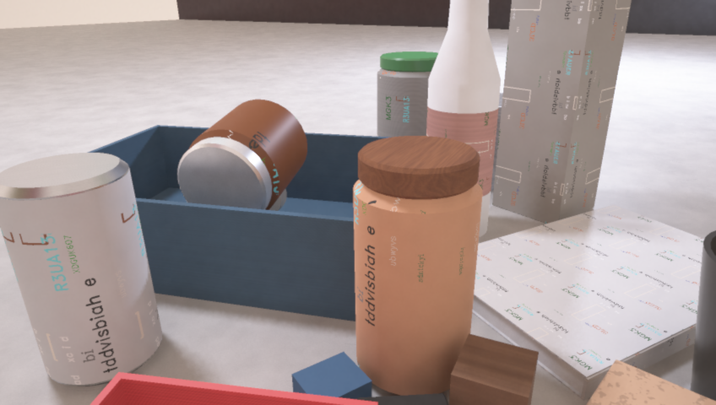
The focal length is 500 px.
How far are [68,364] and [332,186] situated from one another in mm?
301

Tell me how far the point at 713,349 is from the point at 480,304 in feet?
0.434

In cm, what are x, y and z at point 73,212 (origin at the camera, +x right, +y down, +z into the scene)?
(-14.0, 0.5, 24.7)

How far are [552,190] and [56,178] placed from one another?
0.393m

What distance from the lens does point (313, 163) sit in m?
0.520

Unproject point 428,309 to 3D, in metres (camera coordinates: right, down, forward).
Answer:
(0.035, 0.053, 0.247)

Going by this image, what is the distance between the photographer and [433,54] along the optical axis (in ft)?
1.918

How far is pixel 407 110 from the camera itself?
56.8cm

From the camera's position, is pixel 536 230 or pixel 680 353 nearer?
pixel 680 353

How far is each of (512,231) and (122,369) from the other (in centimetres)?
33.8

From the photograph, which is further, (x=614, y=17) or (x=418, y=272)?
(x=614, y=17)

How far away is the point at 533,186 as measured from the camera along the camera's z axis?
0.479 metres

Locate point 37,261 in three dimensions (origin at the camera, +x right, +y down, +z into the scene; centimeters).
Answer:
(-16.1, 3.0, 25.1)

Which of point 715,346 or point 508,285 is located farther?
point 508,285

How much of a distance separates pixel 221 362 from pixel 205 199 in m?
0.127

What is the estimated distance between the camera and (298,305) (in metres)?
0.347

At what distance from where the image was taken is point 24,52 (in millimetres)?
2094

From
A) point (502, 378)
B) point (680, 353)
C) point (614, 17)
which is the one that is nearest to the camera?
point (502, 378)

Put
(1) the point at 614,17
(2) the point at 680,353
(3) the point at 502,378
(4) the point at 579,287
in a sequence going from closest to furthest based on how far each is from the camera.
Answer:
1. (3) the point at 502,378
2. (2) the point at 680,353
3. (4) the point at 579,287
4. (1) the point at 614,17

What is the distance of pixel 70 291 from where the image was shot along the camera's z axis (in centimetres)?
25.9

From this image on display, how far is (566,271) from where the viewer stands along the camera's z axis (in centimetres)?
36.8

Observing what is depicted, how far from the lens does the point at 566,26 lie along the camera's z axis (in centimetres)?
41.5

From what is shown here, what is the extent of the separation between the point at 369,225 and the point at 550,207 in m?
0.288
